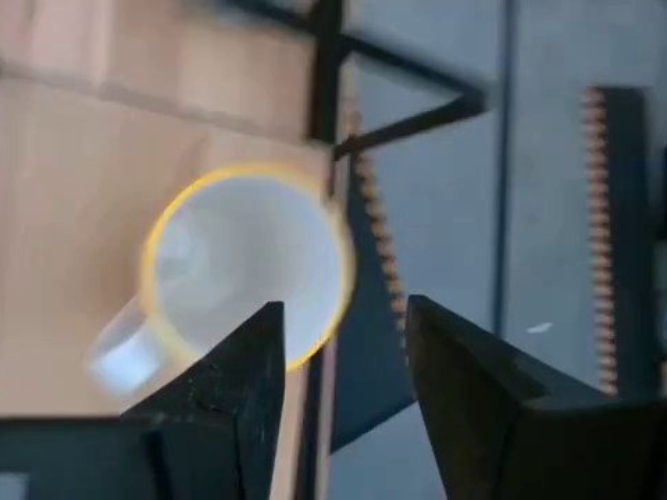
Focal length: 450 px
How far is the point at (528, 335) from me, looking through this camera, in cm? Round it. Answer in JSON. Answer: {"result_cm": 182}
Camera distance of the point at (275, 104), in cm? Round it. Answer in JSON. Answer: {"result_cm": 34}
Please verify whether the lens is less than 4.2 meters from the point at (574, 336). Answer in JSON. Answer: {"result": true}
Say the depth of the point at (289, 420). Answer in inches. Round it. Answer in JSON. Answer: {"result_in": 12}
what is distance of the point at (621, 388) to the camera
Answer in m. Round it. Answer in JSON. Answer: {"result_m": 2.12}
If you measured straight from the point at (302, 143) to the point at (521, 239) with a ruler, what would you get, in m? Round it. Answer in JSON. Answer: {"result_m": 1.66}
